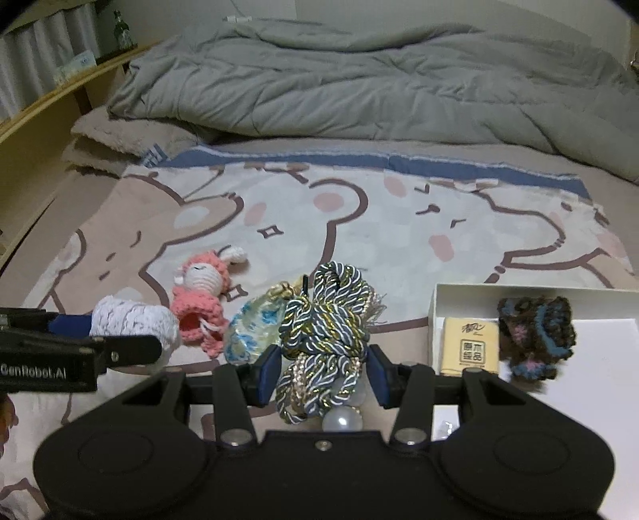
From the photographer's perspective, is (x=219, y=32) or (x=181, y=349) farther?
(x=219, y=32)

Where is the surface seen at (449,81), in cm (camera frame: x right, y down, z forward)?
(28.1, -44.6, 52.7)

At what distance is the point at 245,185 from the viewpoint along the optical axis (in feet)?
1.49

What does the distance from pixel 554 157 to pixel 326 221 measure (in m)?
0.57

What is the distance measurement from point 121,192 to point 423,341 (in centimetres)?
59.7

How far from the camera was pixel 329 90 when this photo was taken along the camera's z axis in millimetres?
559

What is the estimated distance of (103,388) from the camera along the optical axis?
0.730ft

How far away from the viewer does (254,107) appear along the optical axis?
22.48 inches

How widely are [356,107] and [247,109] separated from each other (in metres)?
0.24

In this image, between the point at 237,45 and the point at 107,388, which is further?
the point at 237,45

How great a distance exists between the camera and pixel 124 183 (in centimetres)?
49.1

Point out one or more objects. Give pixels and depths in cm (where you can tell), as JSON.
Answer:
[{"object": "twisted blue-and-gold cord", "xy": [328, 320]}, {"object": "tan tissue packet", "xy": [471, 346], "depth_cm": 22.9}, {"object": "pink crocheted doll", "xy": [202, 298], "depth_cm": 26.2}, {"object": "cartoon-bear printed blanket", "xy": [399, 224], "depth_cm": 37.2}, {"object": "white open box", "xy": [435, 316]}, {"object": "rumpled grey duvet", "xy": [360, 88], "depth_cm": 55.0}]

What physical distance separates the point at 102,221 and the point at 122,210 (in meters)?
0.05

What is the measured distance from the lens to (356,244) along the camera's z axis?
35.6 cm

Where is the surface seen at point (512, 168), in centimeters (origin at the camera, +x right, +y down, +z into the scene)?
(35.3, -20.8, 45.7)

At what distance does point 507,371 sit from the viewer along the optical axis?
229 mm

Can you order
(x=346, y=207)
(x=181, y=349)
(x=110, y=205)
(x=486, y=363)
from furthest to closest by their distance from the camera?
(x=110, y=205)
(x=346, y=207)
(x=181, y=349)
(x=486, y=363)

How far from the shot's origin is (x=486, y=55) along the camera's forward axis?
0.58 meters
